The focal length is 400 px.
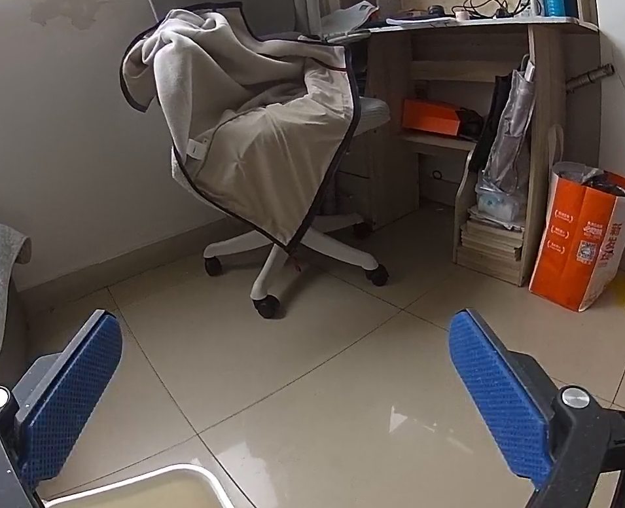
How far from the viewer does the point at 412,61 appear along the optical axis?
1.316 metres

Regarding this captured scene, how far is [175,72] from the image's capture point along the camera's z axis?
75.2 centimetres

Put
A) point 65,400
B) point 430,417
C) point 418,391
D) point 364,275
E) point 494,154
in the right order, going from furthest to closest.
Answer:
1. point 364,275
2. point 494,154
3. point 418,391
4. point 430,417
5. point 65,400

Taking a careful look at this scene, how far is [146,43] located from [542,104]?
998 mm

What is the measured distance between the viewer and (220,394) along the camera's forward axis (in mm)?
816

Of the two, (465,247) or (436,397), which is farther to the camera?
(465,247)

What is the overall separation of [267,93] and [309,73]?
0.120 meters

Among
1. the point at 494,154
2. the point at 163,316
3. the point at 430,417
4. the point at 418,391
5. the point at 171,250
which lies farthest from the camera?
the point at 171,250

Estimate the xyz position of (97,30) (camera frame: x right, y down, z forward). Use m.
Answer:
(-0.656, -0.666, 0.966)

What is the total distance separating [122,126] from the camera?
112.9cm

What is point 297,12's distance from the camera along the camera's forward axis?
1.177m

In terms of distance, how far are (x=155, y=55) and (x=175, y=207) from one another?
2.071 ft

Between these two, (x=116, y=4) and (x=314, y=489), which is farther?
(x=116, y=4)

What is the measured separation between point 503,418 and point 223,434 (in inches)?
29.07

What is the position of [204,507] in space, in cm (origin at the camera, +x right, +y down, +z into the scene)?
(-11.5, 29.4, 38.4)

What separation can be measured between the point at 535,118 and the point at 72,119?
4.175 ft

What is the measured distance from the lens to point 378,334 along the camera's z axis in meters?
0.951

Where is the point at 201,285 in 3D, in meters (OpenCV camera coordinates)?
(-0.340, 0.101, 1.222)

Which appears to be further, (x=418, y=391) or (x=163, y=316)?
(x=163, y=316)

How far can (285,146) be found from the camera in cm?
79.5

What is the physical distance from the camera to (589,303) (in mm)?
875

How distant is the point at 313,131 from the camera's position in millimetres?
812

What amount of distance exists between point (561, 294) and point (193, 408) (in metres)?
0.917
